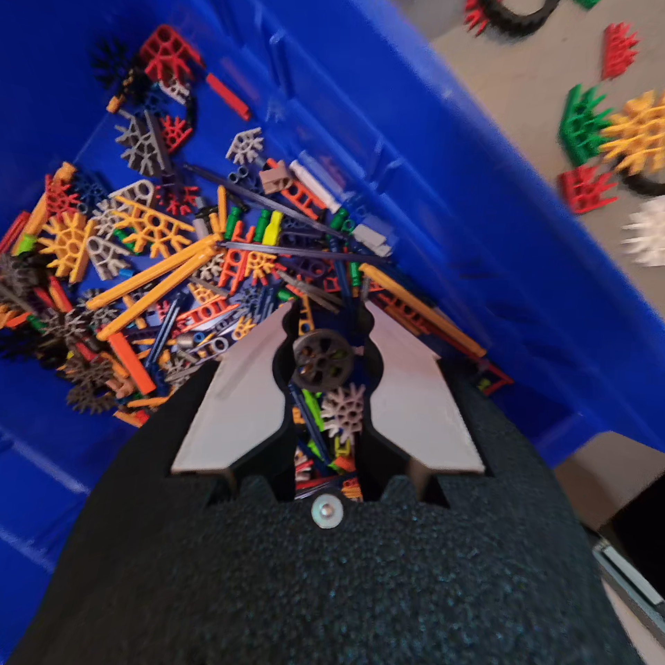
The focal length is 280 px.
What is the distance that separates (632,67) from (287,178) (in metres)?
0.185

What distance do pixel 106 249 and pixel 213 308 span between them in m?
0.066

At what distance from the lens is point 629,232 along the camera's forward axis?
15.8cm

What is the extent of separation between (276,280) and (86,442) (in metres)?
0.134

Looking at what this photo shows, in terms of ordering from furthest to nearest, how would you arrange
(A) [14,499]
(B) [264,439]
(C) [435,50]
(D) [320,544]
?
(C) [435,50] → (A) [14,499] → (B) [264,439] → (D) [320,544]

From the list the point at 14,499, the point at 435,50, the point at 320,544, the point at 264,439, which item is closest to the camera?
the point at 320,544

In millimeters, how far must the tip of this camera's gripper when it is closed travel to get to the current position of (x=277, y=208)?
59

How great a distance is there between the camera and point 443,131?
2.51 inches

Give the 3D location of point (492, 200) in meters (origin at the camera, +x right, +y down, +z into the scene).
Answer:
(0.040, -0.033, 0.069)

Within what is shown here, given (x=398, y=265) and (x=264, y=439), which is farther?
(x=398, y=265)

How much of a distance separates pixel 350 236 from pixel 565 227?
0.104m

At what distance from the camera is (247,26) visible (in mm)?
86

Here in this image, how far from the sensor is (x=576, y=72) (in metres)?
0.143

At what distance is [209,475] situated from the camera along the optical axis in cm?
6.1

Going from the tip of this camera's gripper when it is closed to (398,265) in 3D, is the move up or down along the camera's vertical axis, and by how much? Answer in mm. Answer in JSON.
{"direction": "up", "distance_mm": 21}

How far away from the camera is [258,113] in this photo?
13.4cm

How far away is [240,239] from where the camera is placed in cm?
15.3

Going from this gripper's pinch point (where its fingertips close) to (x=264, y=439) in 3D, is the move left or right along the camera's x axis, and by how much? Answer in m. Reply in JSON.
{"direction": "left", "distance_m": 0.017}

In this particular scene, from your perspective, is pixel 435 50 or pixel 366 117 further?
pixel 435 50

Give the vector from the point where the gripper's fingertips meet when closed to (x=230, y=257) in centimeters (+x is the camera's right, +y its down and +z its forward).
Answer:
(-5.7, -2.6, 0.3)

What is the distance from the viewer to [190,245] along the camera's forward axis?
0.153 m

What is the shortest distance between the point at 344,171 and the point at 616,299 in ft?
0.318

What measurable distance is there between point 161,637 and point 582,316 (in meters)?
0.112

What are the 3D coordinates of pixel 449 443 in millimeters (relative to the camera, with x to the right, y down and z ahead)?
(28, 27, 67)

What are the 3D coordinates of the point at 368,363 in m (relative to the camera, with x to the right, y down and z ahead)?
(0.014, 0.012, 0.108)

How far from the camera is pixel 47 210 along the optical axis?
0.490ft
